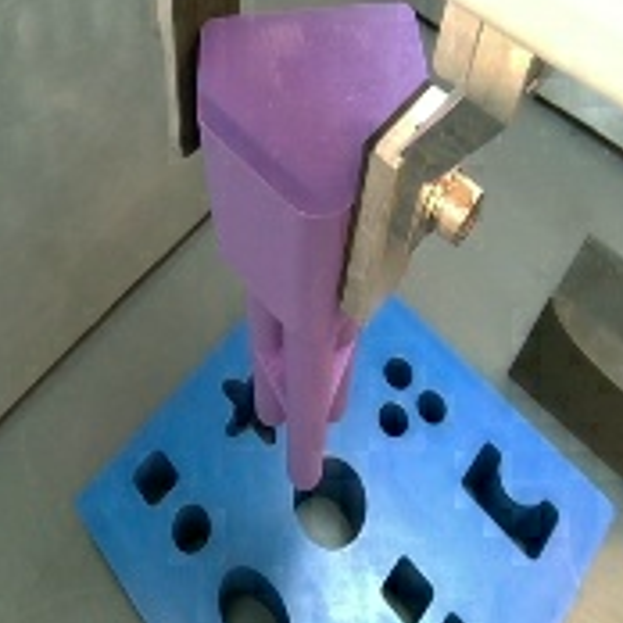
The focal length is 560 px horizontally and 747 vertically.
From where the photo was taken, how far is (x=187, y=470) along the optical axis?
1.101 feet

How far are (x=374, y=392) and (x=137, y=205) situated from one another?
218 millimetres

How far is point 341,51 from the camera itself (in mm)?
156

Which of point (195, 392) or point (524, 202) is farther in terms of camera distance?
point (524, 202)

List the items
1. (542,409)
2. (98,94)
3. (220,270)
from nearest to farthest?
(98,94)
(542,409)
(220,270)

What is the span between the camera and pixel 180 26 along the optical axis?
0.142 metres

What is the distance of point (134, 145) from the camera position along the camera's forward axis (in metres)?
0.432

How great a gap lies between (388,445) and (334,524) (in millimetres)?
60

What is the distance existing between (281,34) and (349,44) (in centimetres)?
1.9

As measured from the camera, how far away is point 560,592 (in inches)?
12.86

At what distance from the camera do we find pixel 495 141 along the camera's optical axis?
56.0 centimetres

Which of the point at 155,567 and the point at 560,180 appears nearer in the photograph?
the point at 155,567

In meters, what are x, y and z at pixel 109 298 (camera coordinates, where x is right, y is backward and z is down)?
(-0.161, -0.432, -0.007)

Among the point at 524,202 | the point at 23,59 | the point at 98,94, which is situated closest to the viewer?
the point at 23,59

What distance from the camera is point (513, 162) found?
1.796ft

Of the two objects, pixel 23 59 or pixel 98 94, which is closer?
pixel 23 59

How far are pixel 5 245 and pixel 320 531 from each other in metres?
0.265

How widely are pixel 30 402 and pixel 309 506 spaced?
21.4 centimetres

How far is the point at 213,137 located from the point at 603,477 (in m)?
0.373

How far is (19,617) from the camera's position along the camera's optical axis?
1.094 ft

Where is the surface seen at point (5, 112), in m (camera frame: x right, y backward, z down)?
(-0.212, -0.365, -0.104)

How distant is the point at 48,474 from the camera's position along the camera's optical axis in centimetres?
37.5

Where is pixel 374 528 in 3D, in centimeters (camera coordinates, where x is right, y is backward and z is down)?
(3.6, -33.2, 9.5)
